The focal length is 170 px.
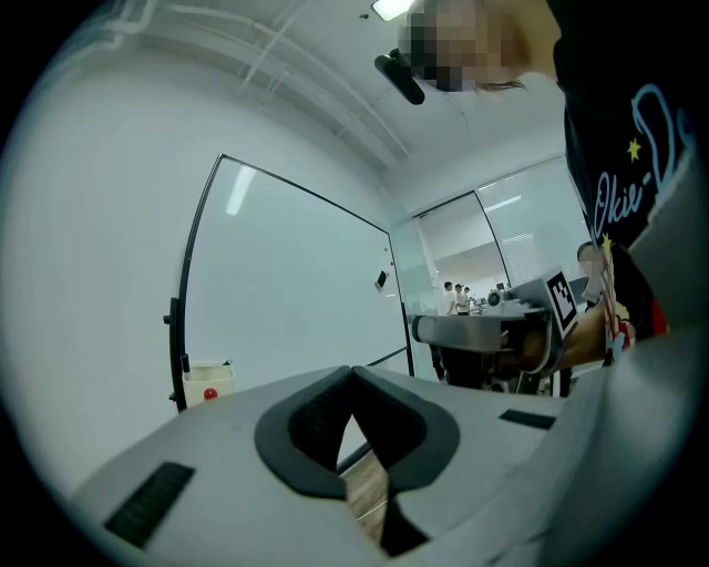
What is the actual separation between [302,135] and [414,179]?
5.120 ft

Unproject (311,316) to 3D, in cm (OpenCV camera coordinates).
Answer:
(-15.5, 12.1, 59.1)

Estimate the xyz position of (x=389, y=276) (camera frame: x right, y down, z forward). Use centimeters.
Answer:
(22.8, -4.4, 107.5)

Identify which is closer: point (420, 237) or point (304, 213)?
point (304, 213)

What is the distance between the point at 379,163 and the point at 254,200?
8.202 feet

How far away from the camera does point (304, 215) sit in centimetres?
66.7

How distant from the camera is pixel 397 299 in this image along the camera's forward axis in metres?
1.084

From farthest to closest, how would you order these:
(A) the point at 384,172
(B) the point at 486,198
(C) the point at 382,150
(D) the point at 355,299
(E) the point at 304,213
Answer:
1. (A) the point at 384,172
2. (C) the point at 382,150
3. (B) the point at 486,198
4. (D) the point at 355,299
5. (E) the point at 304,213

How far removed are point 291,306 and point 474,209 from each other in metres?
2.297

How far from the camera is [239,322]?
1.336 feet

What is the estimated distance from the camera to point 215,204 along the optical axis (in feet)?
1.327

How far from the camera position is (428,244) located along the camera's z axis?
219.6cm

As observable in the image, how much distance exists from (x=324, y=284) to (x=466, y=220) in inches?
81.31

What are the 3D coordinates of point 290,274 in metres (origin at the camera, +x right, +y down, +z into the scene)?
(-0.225, -0.031, 0.567)

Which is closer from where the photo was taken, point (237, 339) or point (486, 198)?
point (237, 339)

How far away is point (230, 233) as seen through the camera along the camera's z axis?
1.426ft

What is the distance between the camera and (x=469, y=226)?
1.792 m

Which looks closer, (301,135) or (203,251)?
(203,251)

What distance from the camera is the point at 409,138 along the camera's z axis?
195.1 centimetres

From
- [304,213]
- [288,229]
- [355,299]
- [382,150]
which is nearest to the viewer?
[288,229]

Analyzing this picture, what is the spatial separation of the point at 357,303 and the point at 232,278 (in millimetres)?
530

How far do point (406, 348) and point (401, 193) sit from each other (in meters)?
2.097

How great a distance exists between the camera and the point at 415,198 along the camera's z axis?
2.039 meters
